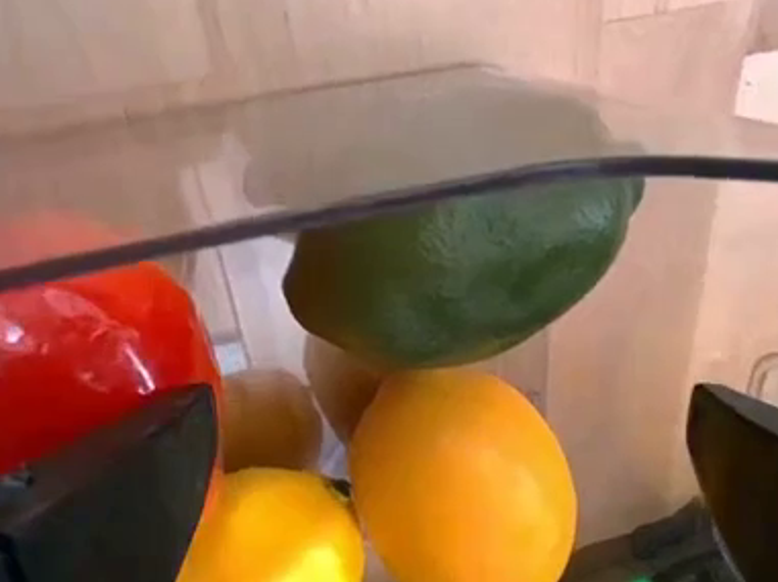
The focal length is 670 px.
[request] Pulled directly away from the camera, would the green lime-like fruit at [429, 284] lead the way ahead of the orange-yellow fruit at [270, 417]?
[reply] no
[request] If a lamp at the camera lit two equally pale objects, which would get more light, the green lime-like fruit at [429, 284] or the orange-yellow fruit at [270, 417]?
[reply] the green lime-like fruit
[request] In a mirror-image copy of the picture, is the orange-yellow fruit at [270, 417] farther right than the orange fruit at [462, 478]?
[reply] yes
[request] If a robot cleared objects in order of distance from the camera, farthest first, would the red tomato at [25, 364] be cleared before the orange fruit at [462, 478]?
[reply] no
[request] Which arrow key, left or right, moves a cursor on this image from the green lime-like fruit at [429, 284] toward the red tomato at [25, 364]?
[reply] left
[request] If you faced the camera, which of your ears, right or left, would be nearer to the red tomato at [25, 364]?
[reply] right
